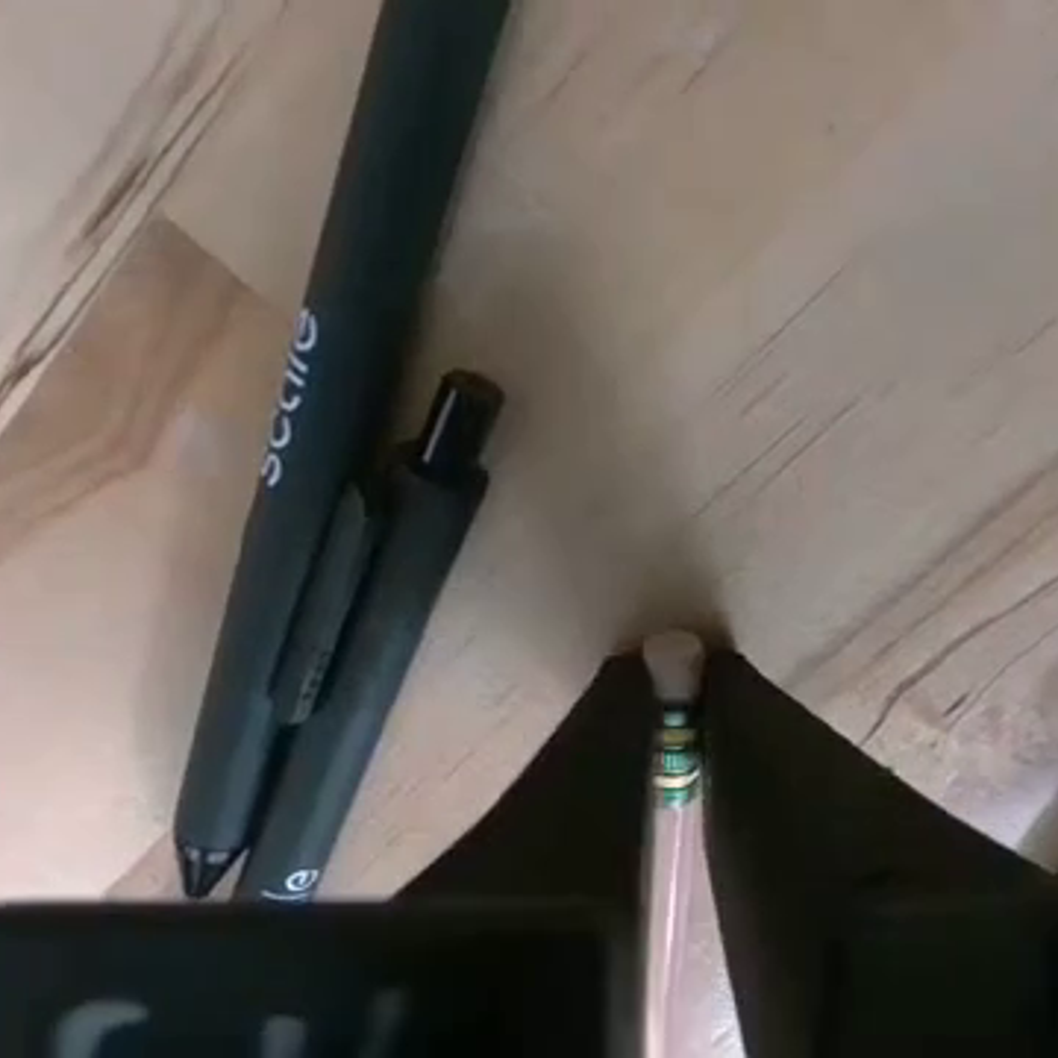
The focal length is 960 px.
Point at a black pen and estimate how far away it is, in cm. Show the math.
Position in the image: (307, 556)
Edges: (270, 428), (376, 455)
Span in the image = √((376 − 270)² + (455 − 428)²) = 109 px
True span ≈ 1.0 cm
Depth = focal length × true span ÷ span in the image = 960 × 1.0 ÷ 109 = 8.8 cm
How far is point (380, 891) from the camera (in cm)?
12.8
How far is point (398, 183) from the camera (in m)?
0.08
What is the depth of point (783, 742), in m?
0.08
